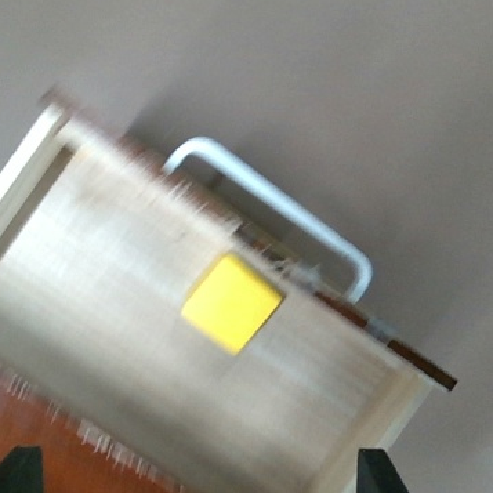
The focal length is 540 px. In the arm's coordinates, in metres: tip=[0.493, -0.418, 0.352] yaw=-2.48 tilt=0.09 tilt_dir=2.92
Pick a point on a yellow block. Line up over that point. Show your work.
Yellow block: pixel (232, 300)
Where the gripper would land: (203, 299)
Error right in the picture: about 0.021 m
Error up in the picture: about -0.001 m
Picture right, in the arm's axes = (cos(yaw), sin(yaw)) = (cos(-2.48), sin(-2.48)) = (-0.789, -0.614)
Picture up, in the arm's axes = (-sin(yaw), cos(yaw)) = (0.614, -0.789)
Move = error right * picture right + error up * picture up = 0.021 * (-0.789, -0.614) + (-0.001) * (0.614, -0.789) = (-0.017, -0.012) m
Target = tip + move = (0.493, -0.418) + (-0.017, -0.012) = (0.476, -0.430) m
Length of the move = sqrt((-0.017)^2 + (-0.012)^2) = 0.021 m
Lined up before moving (within 0.02 m)? 0.021 >= 0.02, so no
